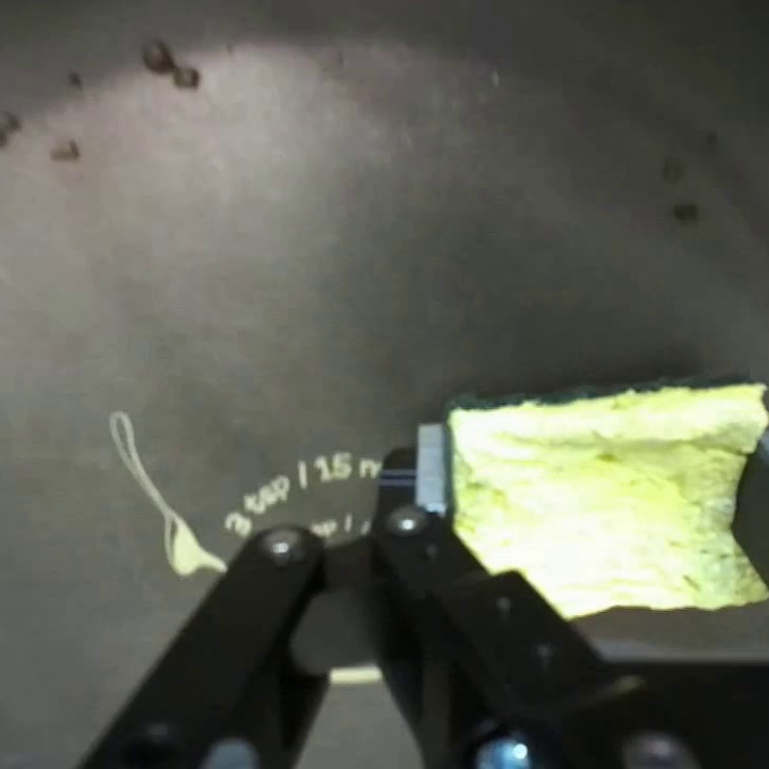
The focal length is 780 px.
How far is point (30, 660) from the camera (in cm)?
18.9
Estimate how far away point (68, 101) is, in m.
0.15
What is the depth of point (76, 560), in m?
0.18
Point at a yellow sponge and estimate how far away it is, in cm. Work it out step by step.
Position in the image: (602, 523)
Edge pixels: (607, 393), (620, 608)
Apparent size = √((620 - 607)² + (608 - 393)²) = 215 px
Physical size ≈ 4.5 cm
Distance = focal length × physical size / apparent size = 780 × 4.5 / 215 = 16.3 cm
